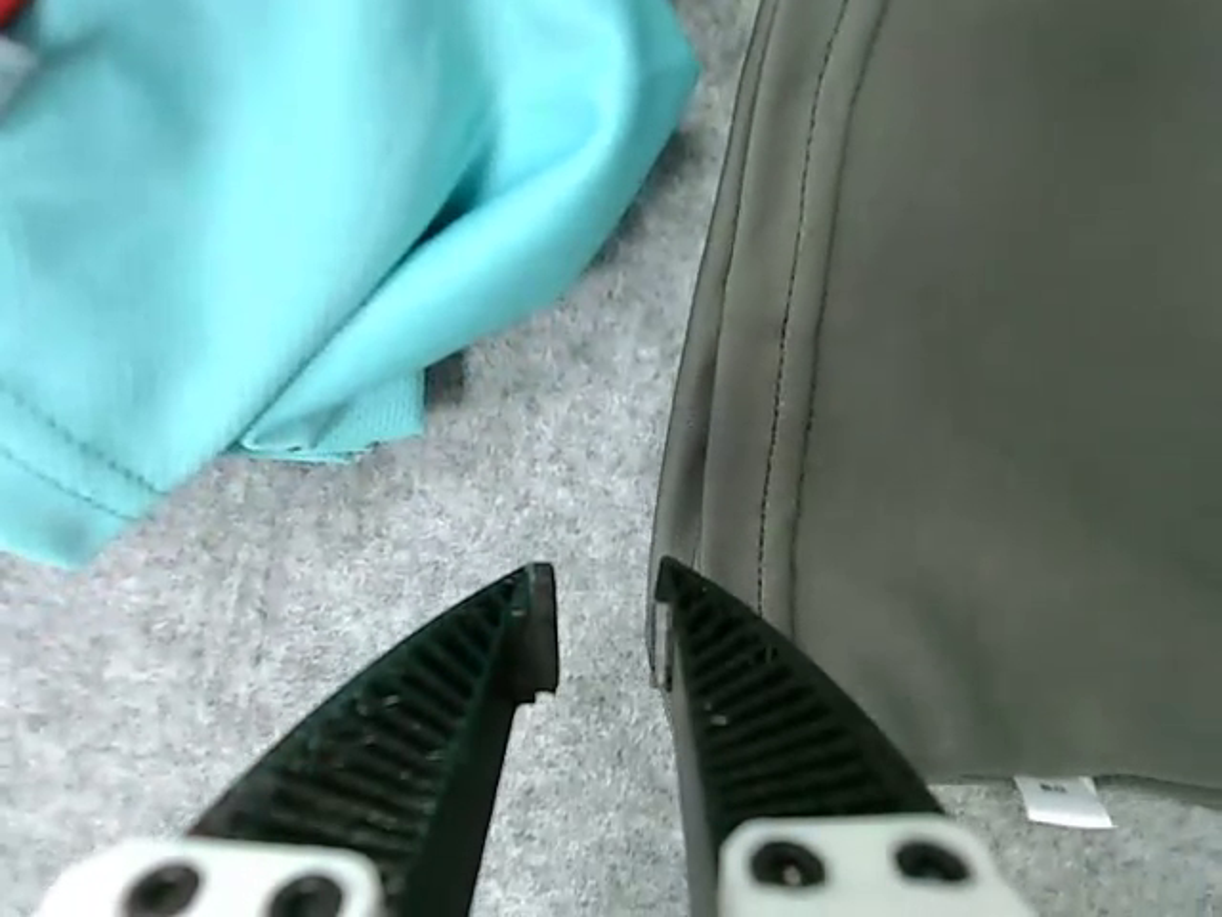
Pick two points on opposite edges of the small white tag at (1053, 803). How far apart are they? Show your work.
Actual size: about 1.6 cm
Endpoints: (1024, 803), (1102, 803)
Size in pixels = 1102 - 1024 = 78 px
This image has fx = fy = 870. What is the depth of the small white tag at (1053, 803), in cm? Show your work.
Distance = focal length * actual size / size in pixels = 870 * 1.6 / 78 = 17.8 cm
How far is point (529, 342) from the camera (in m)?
0.17
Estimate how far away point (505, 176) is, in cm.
12.8
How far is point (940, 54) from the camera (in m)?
0.16
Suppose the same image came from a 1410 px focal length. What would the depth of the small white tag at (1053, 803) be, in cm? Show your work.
Distance = focal length * actual size / size in pixels = 1410 * 1.6 / 78 = 28.9 cm
